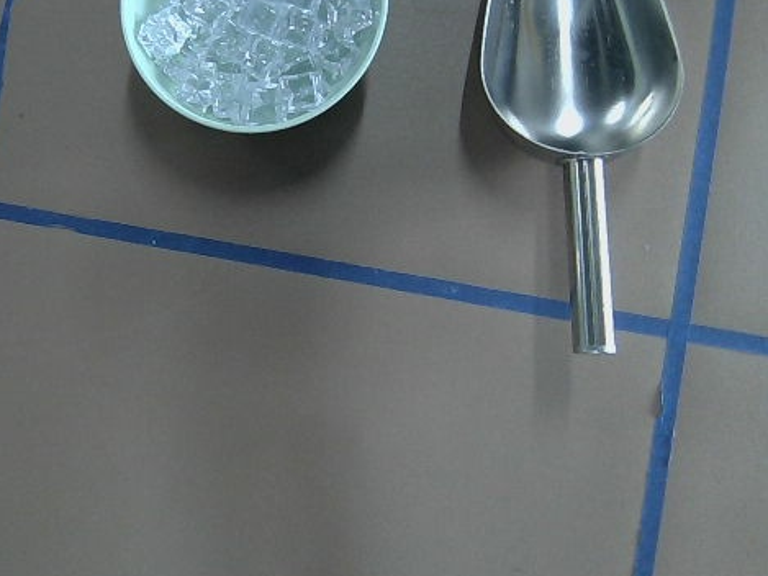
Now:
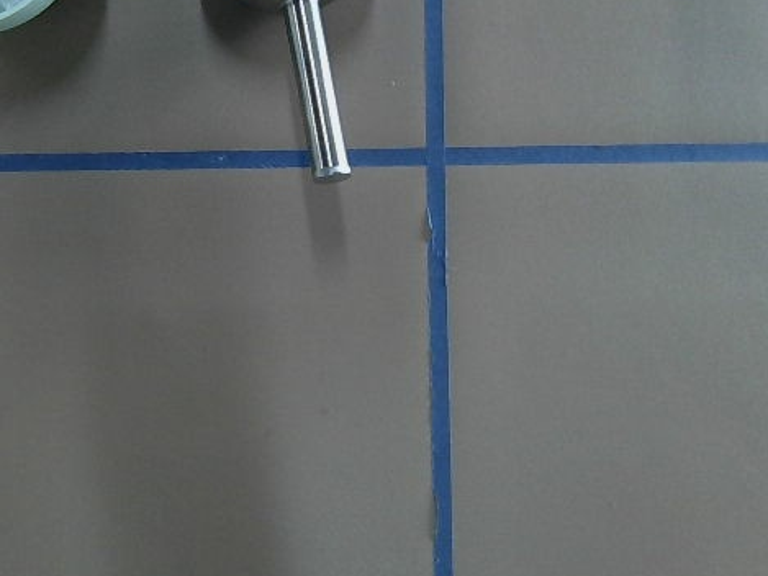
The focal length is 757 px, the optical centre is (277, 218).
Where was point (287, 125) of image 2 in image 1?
[528, 268]
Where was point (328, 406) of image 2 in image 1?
[524, 565]
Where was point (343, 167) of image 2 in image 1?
[609, 347]
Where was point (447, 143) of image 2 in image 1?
[693, 319]
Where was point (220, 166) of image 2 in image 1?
[452, 297]
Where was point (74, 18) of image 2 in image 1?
[328, 120]
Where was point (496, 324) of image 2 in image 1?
[714, 516]
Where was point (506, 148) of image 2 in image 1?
[755, 336]
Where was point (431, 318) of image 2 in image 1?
[646, 496]
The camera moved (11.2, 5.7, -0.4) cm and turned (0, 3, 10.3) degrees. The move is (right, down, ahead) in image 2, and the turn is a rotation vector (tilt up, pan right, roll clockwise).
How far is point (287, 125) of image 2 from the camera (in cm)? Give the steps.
In image 1: (528, 268)
Lens distortion: small
Without the rotation = (528, 268) rotated by (0, -3, -10.3) degrees = (490, 226)
Disparity in x = 490 - 287 = 203 px
Pixels from centre = 490 - 277 = 213 px
Depth = (focal length * move right - pixels from centre * move ahead) / disparity = (757 * 11.2 - 213 * (-0.4)) / 203 = (8478.4 - (-85.2)) / 203 = 8563.6 / 203 = 42.2 cm
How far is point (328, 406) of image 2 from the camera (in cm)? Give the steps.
In image 1: (524, 565)
Lens distortion: small
Without the rotation = (524, 565) rotated by (0, -3, -10.3) degrees = (538, 514)
Disparity in x = 538 - 328 = 210 px
Pixels from centre = 538 - 277 = 261 px
Depth = (focal length * move right - pixels from centre * move ahead) / disparity = (757 * 11.2 - 261 * (-0.4)) / 210 = (8478.4 - (-104.4)) / 210 = 8582.8 / 210 = 40.9 cm
